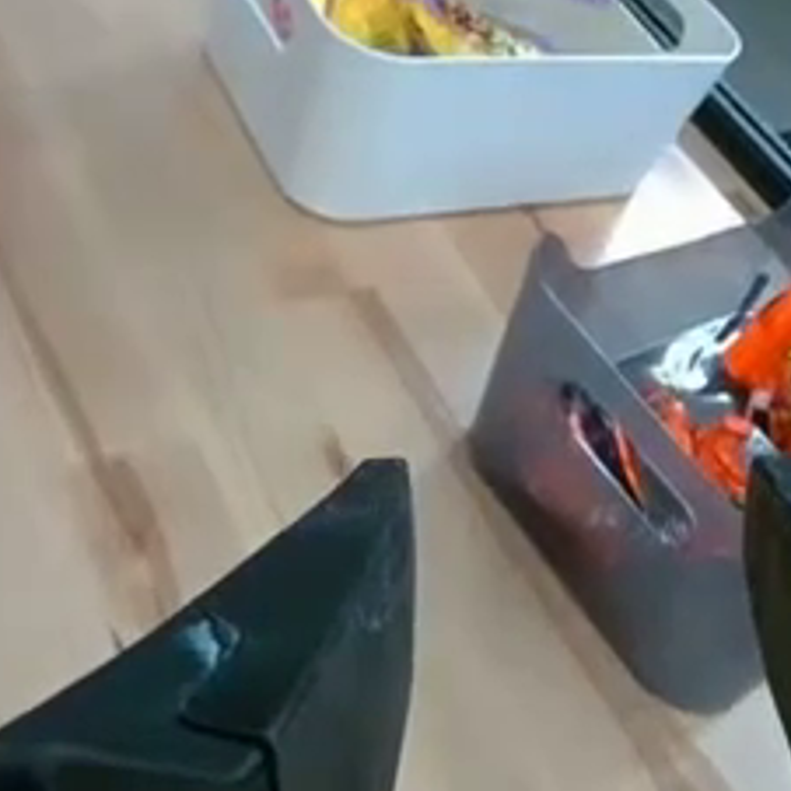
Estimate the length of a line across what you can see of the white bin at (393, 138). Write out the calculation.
Physical size ≈ 19.5 cm
Edges: (213, 16), (684, 120)
Size in pixels = sqrt((684 - 213)^2 + (120 - 16)^2) = 482 px
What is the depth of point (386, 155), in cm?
41.1
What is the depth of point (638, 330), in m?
0.425
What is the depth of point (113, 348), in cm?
35.6
